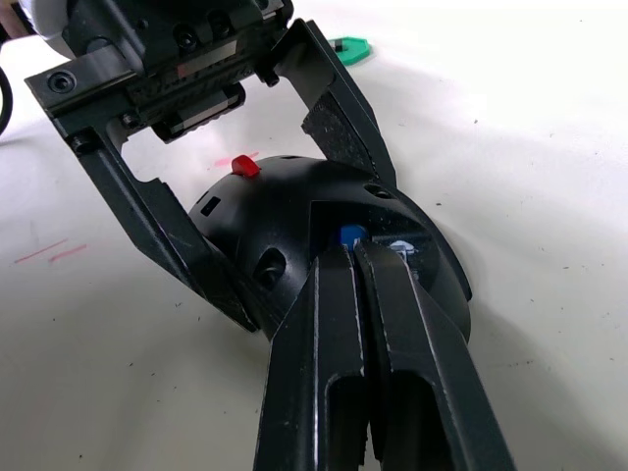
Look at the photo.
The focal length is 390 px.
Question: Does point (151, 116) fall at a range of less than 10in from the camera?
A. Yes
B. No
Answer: A. Yes

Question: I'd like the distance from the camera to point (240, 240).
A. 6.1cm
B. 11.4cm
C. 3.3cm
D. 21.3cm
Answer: B. 11.4cm

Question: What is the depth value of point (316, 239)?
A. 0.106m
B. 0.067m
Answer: A. 0.106m

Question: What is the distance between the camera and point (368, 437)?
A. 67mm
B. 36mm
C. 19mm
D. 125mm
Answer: A. 67mm

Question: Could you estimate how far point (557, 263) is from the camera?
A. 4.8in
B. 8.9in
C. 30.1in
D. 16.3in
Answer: A. 4.8in

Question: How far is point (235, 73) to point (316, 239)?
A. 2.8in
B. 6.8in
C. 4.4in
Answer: A. 2.8in

